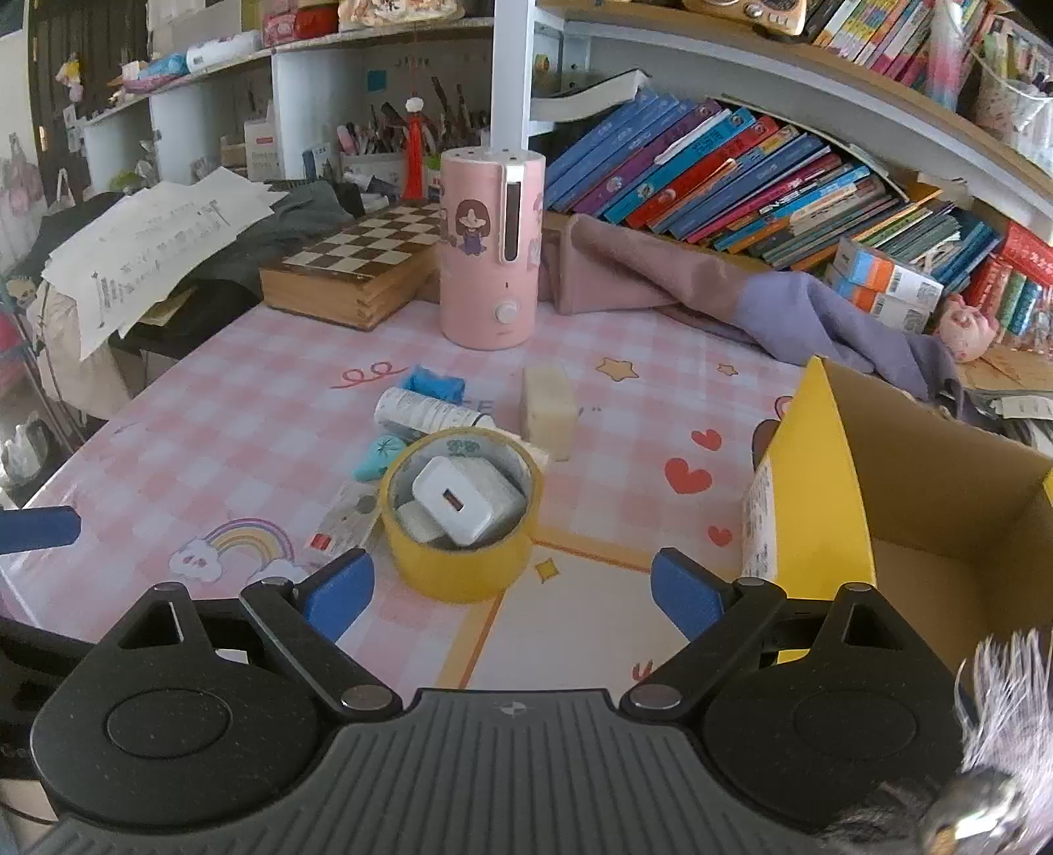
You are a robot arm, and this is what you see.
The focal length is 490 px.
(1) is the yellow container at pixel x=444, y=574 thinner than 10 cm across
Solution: yes
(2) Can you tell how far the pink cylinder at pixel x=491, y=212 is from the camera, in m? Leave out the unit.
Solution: 0.336
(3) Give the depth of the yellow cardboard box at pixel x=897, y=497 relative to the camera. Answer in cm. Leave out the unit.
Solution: 24.7
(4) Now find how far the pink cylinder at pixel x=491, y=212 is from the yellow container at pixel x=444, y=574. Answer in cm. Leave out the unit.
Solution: 25.6
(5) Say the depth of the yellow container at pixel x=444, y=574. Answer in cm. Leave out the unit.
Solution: 23.1
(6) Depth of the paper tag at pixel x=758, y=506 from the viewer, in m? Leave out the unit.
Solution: 0.265
